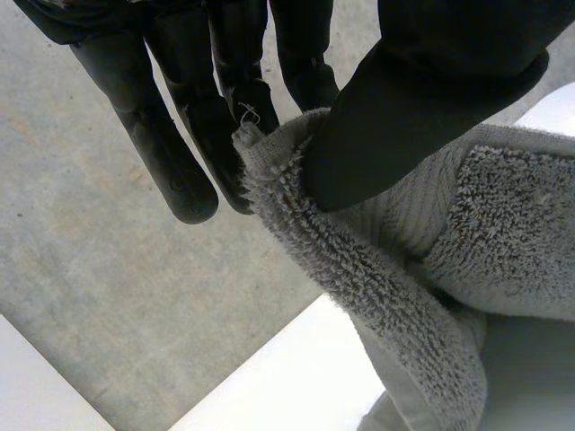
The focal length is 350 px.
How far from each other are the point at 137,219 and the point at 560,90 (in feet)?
3.33

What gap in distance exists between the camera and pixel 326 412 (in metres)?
0.45

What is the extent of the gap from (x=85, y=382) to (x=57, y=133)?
0.45 meters

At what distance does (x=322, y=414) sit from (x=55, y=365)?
48.6 cm

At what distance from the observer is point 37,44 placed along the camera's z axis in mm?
603

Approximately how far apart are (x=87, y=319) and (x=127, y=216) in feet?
0.65

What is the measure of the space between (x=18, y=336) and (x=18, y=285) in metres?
0.09

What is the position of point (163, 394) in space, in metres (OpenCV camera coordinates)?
(-0.238, 0.335, 0.665)

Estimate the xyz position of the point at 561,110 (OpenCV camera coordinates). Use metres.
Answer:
(0.603, -0.238, 0.773)

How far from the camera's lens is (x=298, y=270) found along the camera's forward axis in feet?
2.37

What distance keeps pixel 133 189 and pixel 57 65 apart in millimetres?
249

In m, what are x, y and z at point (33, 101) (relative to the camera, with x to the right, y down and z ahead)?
(-0.440, -0.202, 0.604)

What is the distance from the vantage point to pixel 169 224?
26.08 inches

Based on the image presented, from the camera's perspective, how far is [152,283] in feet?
2.15

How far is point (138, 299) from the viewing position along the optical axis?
25.66 inches

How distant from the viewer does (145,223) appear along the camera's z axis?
0.65 meters

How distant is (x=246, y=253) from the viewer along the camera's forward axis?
0.70 metres

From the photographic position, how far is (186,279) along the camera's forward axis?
2.203 ft
